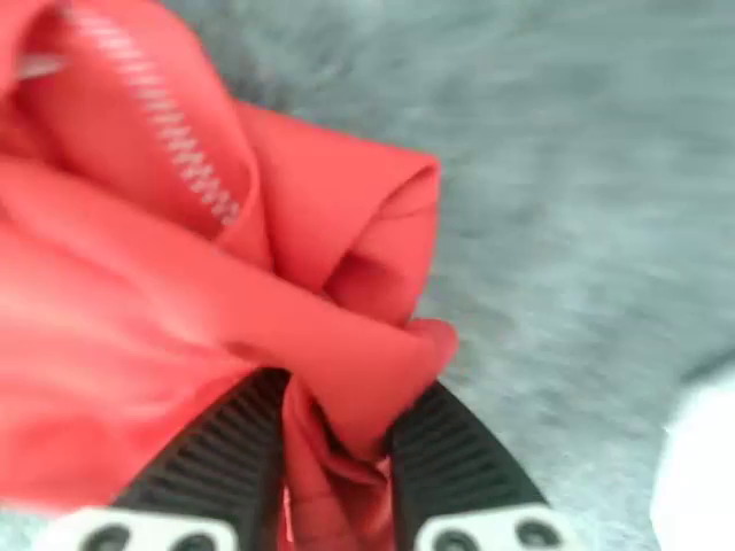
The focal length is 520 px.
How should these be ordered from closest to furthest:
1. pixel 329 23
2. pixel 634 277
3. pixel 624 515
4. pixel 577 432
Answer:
pixel 329 23 < pixel 634 277 < pixel 577 432 < pixel 624 515

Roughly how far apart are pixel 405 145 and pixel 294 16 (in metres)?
0.037

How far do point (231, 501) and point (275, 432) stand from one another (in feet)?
0.060

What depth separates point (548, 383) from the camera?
175 millimetres

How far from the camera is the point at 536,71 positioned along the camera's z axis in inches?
4.35

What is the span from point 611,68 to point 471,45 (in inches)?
1.18

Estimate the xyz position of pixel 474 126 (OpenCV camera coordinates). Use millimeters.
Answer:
(22, -34, 120)

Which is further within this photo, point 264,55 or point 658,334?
point 658,334

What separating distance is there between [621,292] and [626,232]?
0.83 inches

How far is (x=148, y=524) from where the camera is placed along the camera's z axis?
0.242 feet

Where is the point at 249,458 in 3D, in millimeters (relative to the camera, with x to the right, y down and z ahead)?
(-23, 32, 92)

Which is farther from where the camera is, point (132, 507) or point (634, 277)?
point (634, 277)

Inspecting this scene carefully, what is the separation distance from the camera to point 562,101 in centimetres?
11.5

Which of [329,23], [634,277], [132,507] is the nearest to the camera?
[132,507]

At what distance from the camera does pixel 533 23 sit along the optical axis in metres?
0.104

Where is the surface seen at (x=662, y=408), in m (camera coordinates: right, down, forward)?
(0.097, 0.045, 0.179)

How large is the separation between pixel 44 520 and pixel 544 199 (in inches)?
10.95

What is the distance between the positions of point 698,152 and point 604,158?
21 millimetres

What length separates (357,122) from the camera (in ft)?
0.396

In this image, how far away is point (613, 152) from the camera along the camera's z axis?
12.2 cm

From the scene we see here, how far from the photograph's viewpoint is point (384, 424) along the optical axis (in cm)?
10.6

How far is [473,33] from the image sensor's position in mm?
106

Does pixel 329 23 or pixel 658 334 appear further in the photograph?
pixel 658 334
